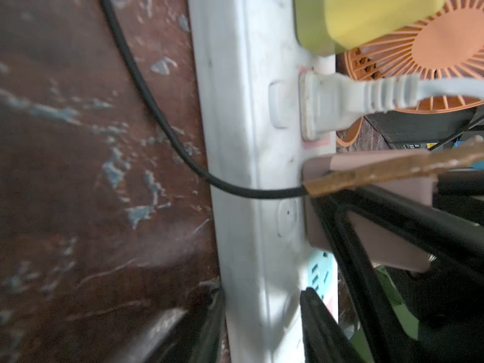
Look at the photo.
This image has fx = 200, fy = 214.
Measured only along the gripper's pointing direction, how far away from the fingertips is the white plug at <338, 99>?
0.024 meters
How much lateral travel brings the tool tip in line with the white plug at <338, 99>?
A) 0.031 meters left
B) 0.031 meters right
B)
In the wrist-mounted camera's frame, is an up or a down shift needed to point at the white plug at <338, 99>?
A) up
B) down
A)
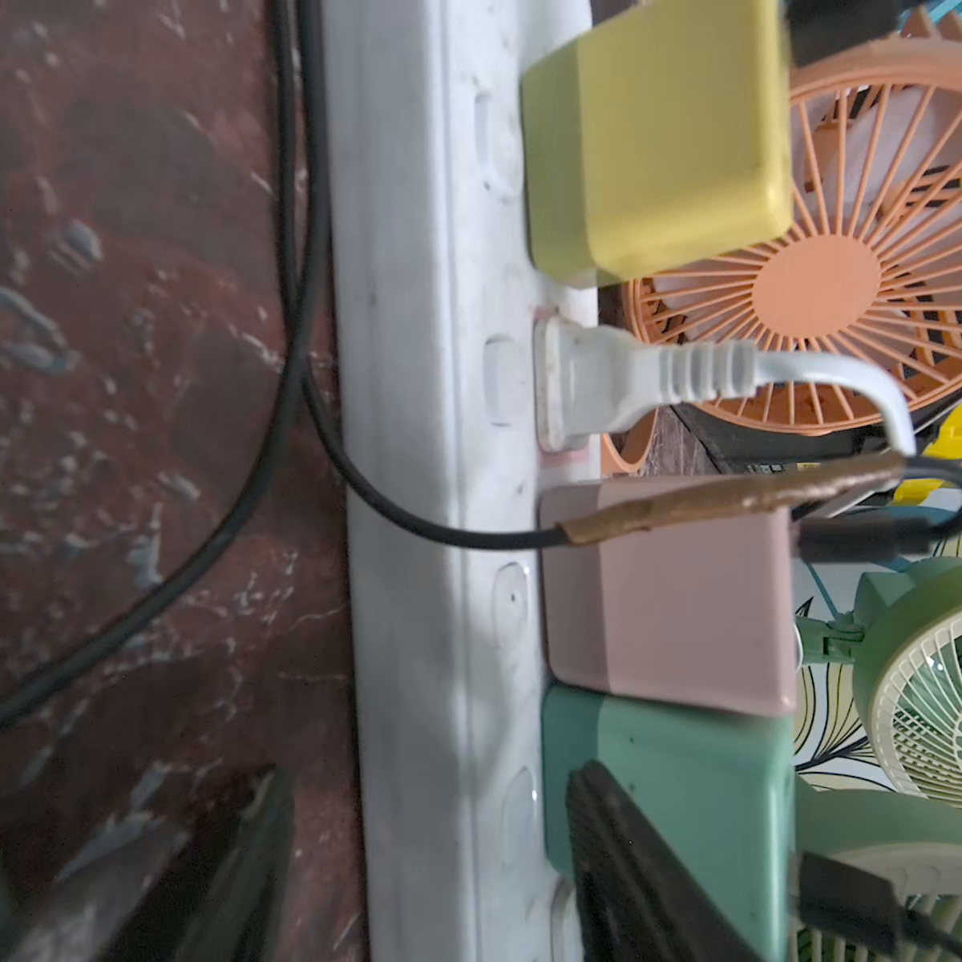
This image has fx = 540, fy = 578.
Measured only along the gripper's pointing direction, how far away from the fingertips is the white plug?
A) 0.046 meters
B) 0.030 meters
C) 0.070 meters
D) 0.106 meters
A)
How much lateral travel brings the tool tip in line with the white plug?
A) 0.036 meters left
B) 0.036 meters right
B)
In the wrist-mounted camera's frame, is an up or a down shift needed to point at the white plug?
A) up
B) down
A)
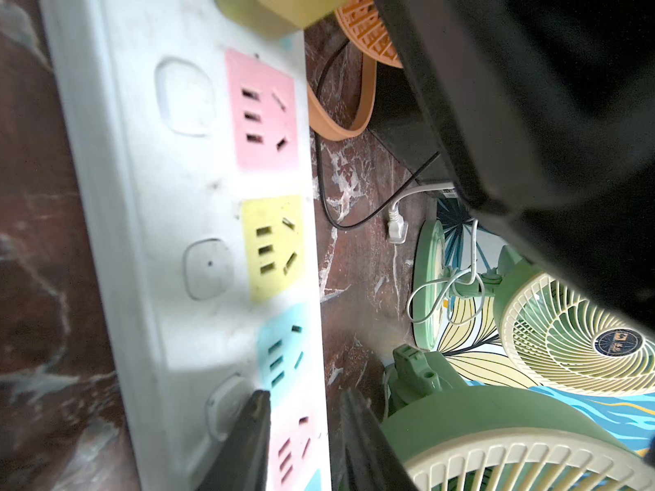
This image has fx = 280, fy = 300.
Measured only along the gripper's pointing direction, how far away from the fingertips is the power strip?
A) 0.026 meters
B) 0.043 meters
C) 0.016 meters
C)
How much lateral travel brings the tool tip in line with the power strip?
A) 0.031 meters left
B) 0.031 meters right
A)
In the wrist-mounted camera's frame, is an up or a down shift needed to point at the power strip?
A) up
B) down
A)
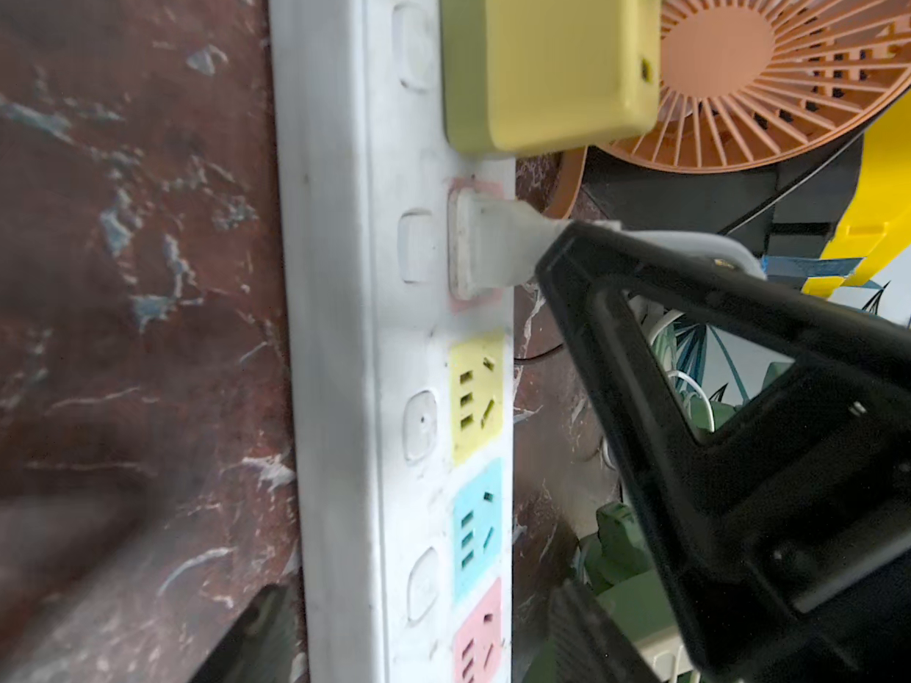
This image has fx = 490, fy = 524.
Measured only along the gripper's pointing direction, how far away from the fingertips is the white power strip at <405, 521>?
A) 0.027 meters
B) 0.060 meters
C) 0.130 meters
A)
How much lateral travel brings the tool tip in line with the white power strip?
0.004 meters left
